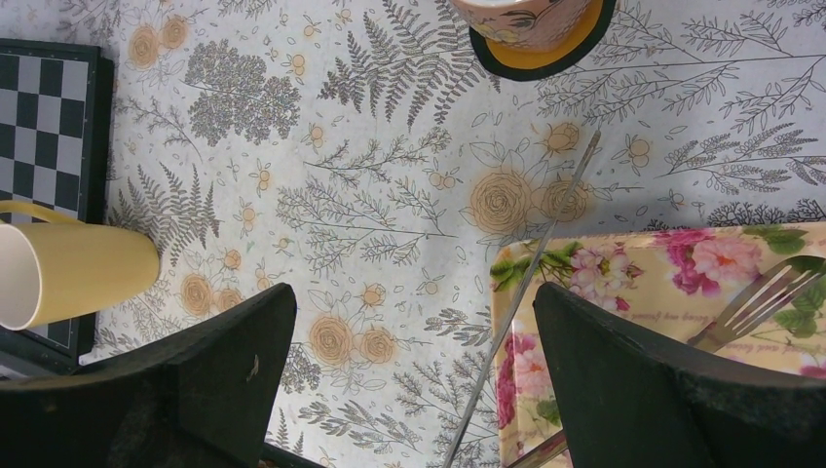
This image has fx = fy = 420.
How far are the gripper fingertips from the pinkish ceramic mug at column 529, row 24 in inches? 5.4
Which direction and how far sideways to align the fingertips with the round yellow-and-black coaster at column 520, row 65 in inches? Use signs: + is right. 2.6
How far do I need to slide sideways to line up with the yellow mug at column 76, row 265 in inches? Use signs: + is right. -10.5
